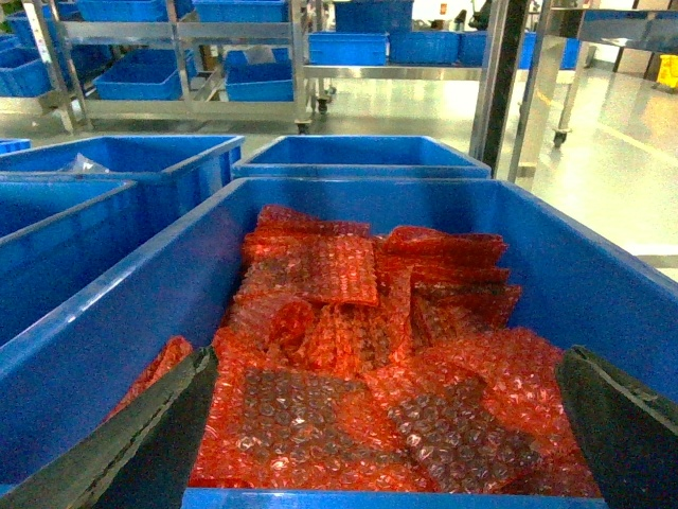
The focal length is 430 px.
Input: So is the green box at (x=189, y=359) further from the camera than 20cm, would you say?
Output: not in the image
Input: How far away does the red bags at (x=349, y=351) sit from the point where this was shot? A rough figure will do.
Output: 33cm
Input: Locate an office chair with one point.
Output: not in frame
